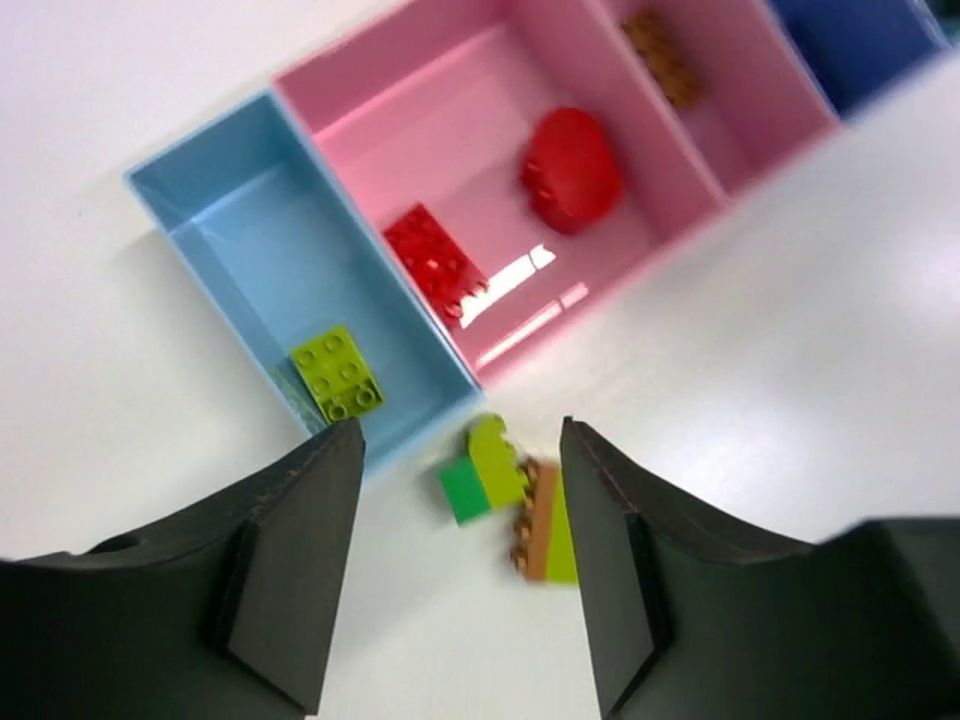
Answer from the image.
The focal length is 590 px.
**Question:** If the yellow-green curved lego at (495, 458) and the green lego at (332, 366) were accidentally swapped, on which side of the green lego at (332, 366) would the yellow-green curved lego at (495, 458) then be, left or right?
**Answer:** left

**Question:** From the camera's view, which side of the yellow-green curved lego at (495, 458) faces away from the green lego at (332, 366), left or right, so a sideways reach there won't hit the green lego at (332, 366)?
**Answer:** right

